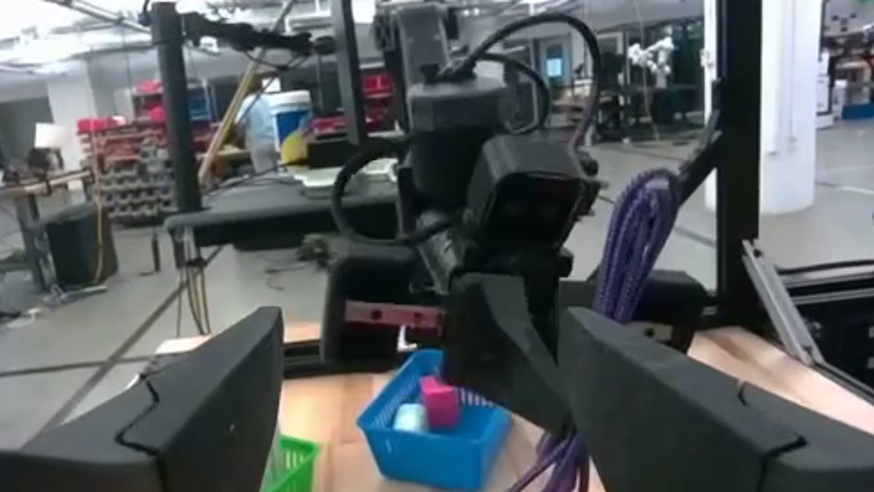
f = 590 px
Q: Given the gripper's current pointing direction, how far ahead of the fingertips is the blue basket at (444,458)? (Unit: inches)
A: Roughly 10.8 inches
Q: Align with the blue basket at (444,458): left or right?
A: Right
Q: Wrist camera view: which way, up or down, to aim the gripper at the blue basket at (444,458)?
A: Down
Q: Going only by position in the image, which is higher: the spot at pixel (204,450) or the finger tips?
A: The finger tips
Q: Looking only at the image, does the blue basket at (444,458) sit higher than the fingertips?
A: No
